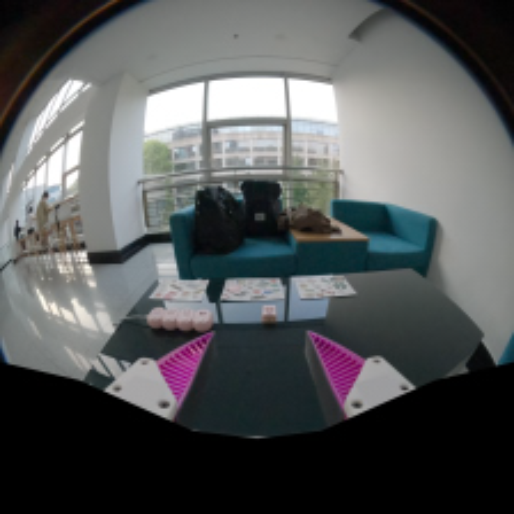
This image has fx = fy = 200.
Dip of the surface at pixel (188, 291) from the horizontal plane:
0°
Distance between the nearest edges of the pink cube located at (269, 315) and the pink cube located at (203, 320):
13.5 cm
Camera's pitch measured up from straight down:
68°
